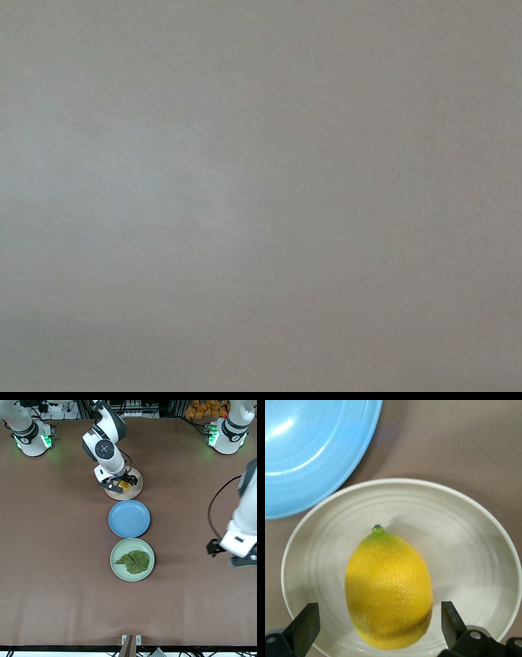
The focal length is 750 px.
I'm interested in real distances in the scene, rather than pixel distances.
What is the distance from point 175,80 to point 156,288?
13.0cm

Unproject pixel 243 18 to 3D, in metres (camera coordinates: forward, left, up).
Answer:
(0.478, 0.010, 0.110)

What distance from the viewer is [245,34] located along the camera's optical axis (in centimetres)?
47.7

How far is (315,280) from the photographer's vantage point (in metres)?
0.459

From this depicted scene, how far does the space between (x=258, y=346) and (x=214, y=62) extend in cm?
17.8

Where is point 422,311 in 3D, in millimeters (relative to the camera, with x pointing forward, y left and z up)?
(446, -98, -70)

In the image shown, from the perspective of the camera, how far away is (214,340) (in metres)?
0.467

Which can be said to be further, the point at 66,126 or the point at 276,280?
the point at 66,126

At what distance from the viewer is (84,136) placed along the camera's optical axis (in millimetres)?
492

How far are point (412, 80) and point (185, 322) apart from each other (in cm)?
20.5

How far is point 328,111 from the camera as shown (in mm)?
464

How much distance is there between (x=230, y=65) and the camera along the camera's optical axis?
47.8 cm

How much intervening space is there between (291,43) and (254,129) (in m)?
0.058

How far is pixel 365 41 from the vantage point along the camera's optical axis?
463 millimetres

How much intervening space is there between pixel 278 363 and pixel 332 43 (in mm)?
200

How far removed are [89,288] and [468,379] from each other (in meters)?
0.241

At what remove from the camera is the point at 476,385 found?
0.437m

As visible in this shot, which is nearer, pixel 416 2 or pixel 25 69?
pixel 416 2

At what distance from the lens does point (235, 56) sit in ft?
1.566

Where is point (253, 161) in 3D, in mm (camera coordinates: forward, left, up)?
(471, 4, 21)
